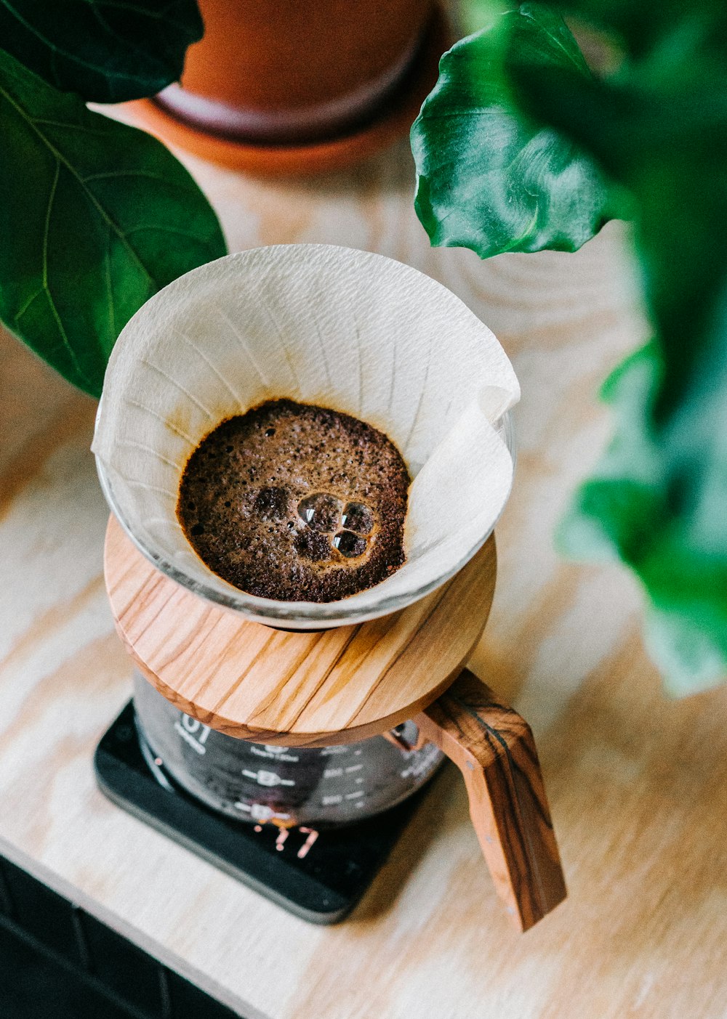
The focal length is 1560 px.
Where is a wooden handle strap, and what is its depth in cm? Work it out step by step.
Location: (501, 794)
Edges: (459, 675), (544, 914)
Size in the image = sqrt((544 - 459)^2 + (914 - 675)^2) = 254 px
Physical size: about 8.3 cm
Distance = focal length * physical size / size in the image = 1560 * 8.3 / 254 = 51.0 cm
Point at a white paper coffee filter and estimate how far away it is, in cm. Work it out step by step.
Location: (326, 364)
Edges: (108, 373), (503, 412)
Size in the image = sqrt((503 - 108)^2 + (412 - 373)^2) = 397 px
Physical size: about 12.8 cm
Distance = focal length * physical size / size in the image = 1560 * 12.8 / 397 = 50.3 cm
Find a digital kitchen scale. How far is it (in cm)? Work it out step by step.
Location: (250, 847)
Edges: (94, 762), (369, 882)
Size in the image = sqrt((369 - 94)^2 + (882 - 762)^2) = 300 px
Physical size: about 11.4 cm
Distance = focal length * physical size / size in the image = 1560 * 11.4 / 300 = 59.3 cm
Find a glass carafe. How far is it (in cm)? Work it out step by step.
Location: (280, 768)
Edges: (143, 746), (415, 789)
Size in the image = sqrt((415 - 143)^2 + (789 - 746)^2) = 275 px
Physical size: about 10.1 cm
Distance = focal length * physical size / size in the image = 1560 * 10.1 / 275 = 57.3 cm
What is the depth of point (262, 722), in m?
0.489
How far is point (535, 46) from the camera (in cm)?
45.2
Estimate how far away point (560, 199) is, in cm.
47.2
